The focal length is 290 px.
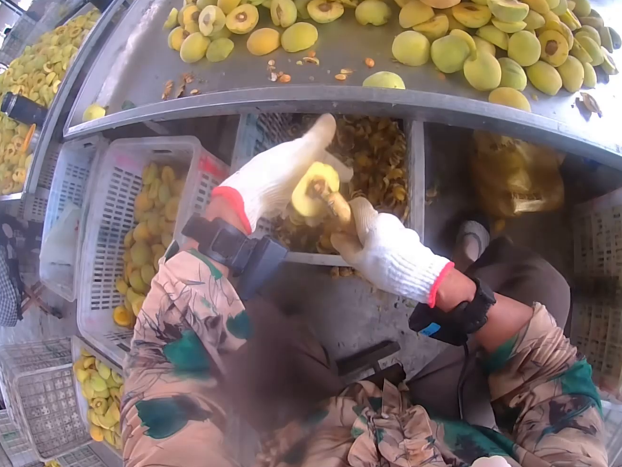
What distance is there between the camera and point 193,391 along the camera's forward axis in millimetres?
213

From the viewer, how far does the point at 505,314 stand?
226 millimetres

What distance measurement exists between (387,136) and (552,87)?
1.440 ft

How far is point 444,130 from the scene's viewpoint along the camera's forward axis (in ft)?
2.19

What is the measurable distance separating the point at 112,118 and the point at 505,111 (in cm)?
60.1

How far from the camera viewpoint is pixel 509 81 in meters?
0.30

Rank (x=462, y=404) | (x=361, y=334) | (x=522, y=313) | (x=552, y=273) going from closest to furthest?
(x=522, y=313) < (x=552, y=273) < (x=462, y=404) < (x=361, y=334)

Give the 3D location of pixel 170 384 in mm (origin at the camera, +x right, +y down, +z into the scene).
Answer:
(-117, 122, 195)

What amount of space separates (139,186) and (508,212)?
98.5cm

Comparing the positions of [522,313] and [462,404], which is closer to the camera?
[522,313]

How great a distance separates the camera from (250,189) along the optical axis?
26.6cm

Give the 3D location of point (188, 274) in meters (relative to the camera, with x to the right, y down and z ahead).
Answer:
(-0.109, 0.035, 0.240)

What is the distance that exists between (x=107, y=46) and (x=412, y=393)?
102.3 cm

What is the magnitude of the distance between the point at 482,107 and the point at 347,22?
274 millimetres

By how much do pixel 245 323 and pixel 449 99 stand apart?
0.34 m

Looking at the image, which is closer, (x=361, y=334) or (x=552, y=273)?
(x=552, y=273)

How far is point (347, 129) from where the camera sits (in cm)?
73.1

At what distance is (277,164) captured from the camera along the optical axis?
0.27 m

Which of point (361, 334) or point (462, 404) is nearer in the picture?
point (462, 404)

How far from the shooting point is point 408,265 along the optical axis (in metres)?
0.25

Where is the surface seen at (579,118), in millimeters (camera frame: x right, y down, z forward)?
(410, -184, 277)

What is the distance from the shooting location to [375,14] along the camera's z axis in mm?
359

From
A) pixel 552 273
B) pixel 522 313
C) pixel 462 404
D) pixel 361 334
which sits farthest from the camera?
pixel 361 334
